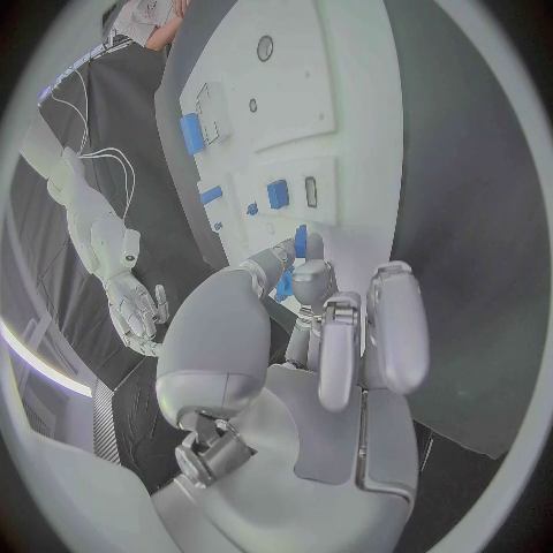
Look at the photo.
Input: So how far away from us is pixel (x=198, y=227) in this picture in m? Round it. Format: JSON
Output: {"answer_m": 0.56}
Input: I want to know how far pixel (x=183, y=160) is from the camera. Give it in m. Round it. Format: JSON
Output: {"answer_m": 0.37}
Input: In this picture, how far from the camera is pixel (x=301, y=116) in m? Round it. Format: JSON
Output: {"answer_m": 0.11}
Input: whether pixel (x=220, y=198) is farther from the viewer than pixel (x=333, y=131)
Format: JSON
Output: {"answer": true}
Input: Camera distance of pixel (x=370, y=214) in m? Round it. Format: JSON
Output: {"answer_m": 0.12}
